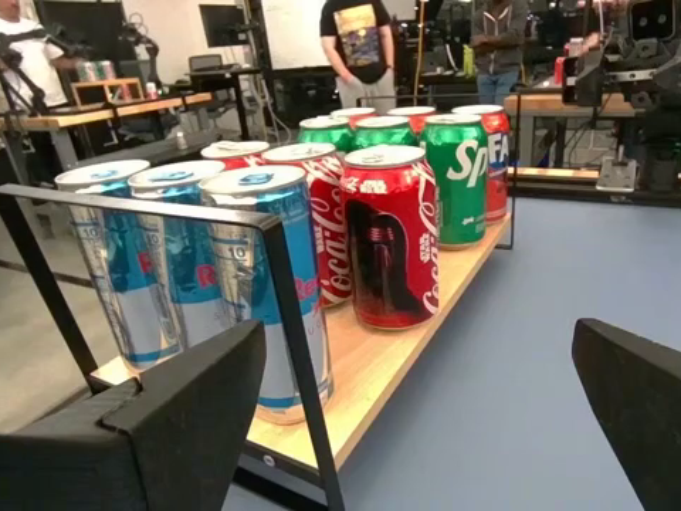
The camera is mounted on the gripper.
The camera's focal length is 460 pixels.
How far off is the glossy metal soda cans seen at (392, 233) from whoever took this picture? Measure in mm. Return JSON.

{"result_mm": 299}

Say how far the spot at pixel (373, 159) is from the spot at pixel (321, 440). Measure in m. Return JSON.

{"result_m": 0.178}

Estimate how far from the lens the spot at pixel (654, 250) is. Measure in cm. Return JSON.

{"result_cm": 49.1}

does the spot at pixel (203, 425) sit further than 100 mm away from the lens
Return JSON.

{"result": false}

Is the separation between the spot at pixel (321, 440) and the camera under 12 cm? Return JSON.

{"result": false}

